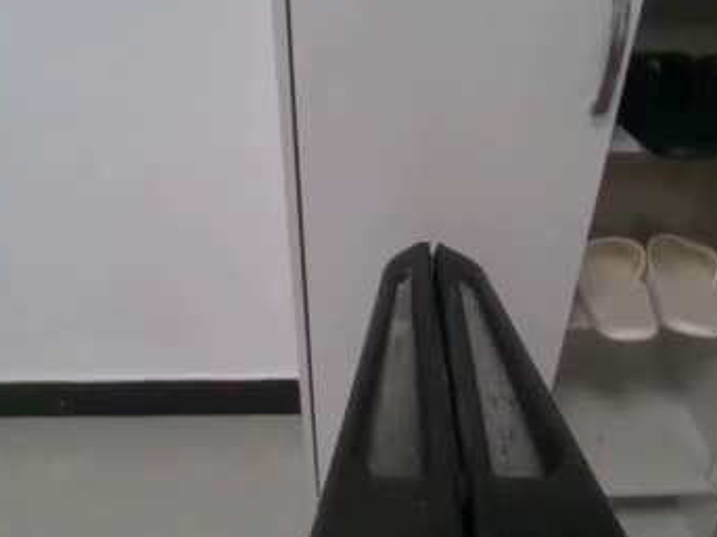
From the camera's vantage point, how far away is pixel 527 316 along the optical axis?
23.41 inches

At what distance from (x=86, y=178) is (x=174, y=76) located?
0.559 ft

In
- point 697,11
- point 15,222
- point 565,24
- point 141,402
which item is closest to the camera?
point 565,24

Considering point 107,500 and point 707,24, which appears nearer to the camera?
point 707,24

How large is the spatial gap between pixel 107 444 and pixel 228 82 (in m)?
0.551

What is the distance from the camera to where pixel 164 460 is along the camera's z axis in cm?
95.7

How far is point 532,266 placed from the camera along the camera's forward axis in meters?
0.567

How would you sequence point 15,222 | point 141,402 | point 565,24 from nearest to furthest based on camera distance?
point 565,24
point 15,222
point 141,402

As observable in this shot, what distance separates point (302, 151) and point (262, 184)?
13.20 inches

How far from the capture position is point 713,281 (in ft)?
2.366

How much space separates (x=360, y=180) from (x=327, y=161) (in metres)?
0.029

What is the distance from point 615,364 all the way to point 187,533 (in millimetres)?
606

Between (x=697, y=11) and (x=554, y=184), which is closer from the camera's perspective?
(x=554, y=184)

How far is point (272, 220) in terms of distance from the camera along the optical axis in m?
0.845

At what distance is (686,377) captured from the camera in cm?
85.5

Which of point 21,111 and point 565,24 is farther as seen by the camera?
point 21,111

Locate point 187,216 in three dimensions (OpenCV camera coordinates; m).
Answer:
(-0.207, -0.062, 0.840)

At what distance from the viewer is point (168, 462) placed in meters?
0.957

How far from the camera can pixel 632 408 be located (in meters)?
0.861

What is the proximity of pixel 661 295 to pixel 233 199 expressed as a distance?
0.491 m

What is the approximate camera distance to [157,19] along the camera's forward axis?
0.711m

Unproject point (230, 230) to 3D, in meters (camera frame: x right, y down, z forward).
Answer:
(-0.157, -0.046, 0.853)

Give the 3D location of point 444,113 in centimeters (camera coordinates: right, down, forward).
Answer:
(5.9, -10.7, 48.3)
